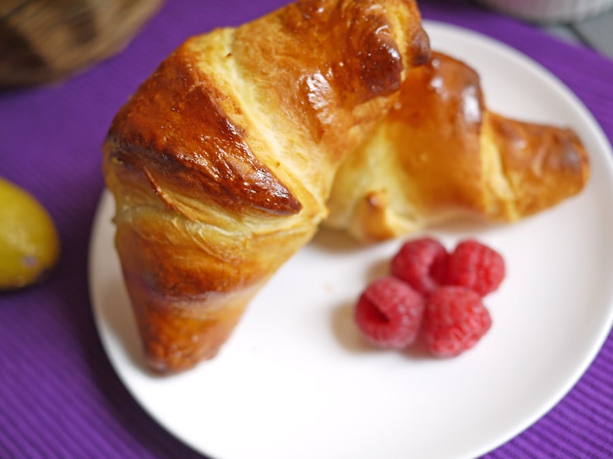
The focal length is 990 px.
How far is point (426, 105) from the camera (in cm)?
28.2
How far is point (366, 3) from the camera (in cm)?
25.4
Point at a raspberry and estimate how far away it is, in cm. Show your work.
Pixel: (389, 313)
Endpoints: (381, 277), (398, 348)
Size in the image = √((398 − 381)² + (348 − 277)²) = 73 px
Physical size ≈ 2.0 cm
Distance = focal length × physical size / size in the image = 990 × 2.0 / 73 = 27.1 cm
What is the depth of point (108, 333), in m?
0.28
